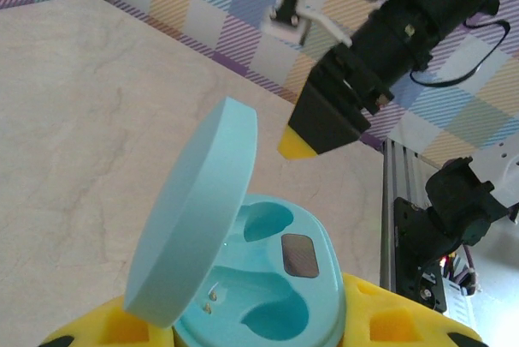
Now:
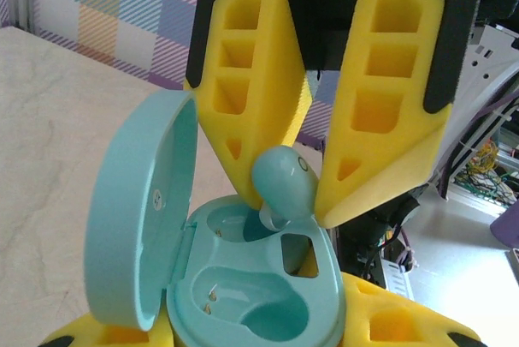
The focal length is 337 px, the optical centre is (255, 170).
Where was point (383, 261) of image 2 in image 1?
[444, 280]
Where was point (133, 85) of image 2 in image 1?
[199, 62]
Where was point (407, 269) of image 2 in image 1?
[469, 292]
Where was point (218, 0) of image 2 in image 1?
moved
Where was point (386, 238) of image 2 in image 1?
[449, 255]
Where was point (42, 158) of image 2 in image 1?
[109, 124]
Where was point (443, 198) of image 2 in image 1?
[512, 220]
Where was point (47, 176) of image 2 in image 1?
[113, 143]
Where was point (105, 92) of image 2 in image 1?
[172, 66]
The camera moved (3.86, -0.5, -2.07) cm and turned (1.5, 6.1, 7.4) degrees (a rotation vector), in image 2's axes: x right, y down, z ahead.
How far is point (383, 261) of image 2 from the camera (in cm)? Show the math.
Same point in image 1: (444, 280)
Lens distortion: small
Corrected for the turn = (444, 280) rotated by (-1.5, -6.1, -7.4) degrees = (413, 262)
Shift in x = 413 − 383 = 30 px
Pixels from centre = 413 − 255 = 158 px
Depth = (focal length × move right − pixels from centre × move ahead) ÷ shift = (337 × 3.86 − 158 × (-2.07)) ÷ 30 = (1300.82 − (-327.06)) ÷ 30 = 1627.88 ÷ 30 = 54.3 cm
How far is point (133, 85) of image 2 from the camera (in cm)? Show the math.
Same point in image 1: (199, 62)
Lens distortion: small
Corrected for the turn = (199, 62) rotated by (-1.5, -6.1, -7.4) degrees = (149, 80)
Shift in x = 149 − 133 = 16 px
Pixels from centre = 149 − 255 = -106 px
Depth = (focal length × move right − pixels from centre × move ahead) ÷ shift = (337 × 3.86 − (-106) × (-2.07)) ÷ 16 = (1300.82 − 219.42) ÷ 16 = 1081.4 ÷ 16 = 67.6 cm
